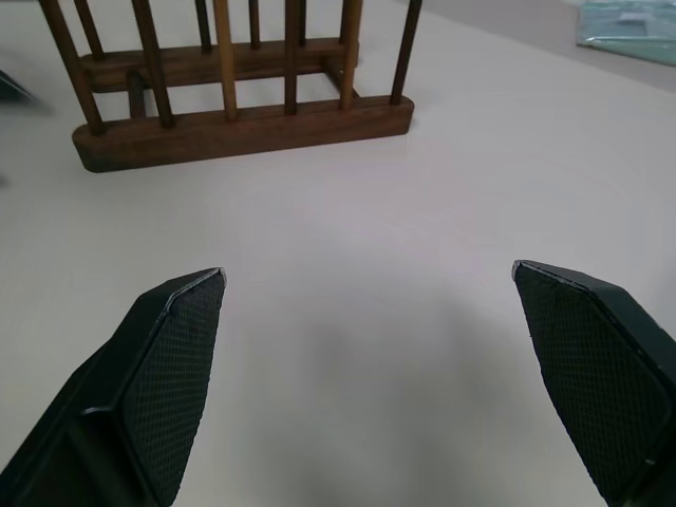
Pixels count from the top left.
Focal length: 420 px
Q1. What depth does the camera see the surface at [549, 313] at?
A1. 0.086 meters.

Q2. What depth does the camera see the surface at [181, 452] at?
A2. 0.073 meters.

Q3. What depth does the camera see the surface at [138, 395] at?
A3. 0.060 meters.

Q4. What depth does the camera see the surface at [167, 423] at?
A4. 0.068 meters.

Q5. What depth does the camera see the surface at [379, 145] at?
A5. 0.292 meters.

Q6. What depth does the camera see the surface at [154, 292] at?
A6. 0.077 meters.

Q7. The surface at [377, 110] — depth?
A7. 0.279 meters.

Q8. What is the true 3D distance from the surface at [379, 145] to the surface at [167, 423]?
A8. 0.253 meters.

